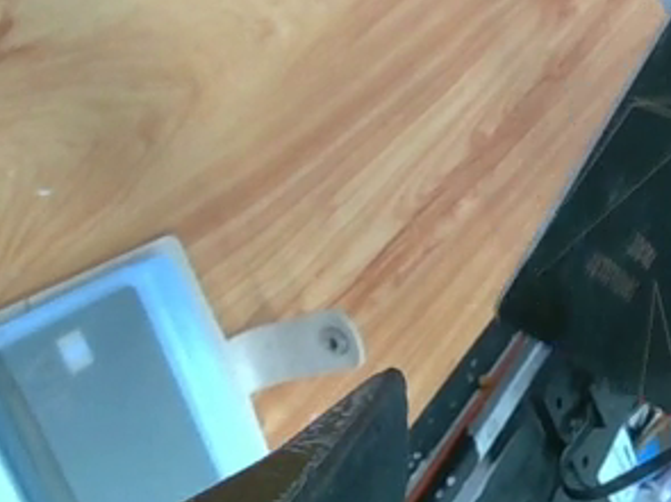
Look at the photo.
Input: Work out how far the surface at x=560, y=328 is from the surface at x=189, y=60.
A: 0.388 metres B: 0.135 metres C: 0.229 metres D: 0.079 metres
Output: C
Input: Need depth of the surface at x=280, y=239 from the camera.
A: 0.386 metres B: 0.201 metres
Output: A
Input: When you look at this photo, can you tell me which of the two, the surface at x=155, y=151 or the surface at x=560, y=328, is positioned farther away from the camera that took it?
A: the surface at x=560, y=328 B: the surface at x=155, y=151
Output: B
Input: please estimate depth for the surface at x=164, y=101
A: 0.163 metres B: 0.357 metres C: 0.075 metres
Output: B
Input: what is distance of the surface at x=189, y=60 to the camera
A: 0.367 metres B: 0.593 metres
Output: A
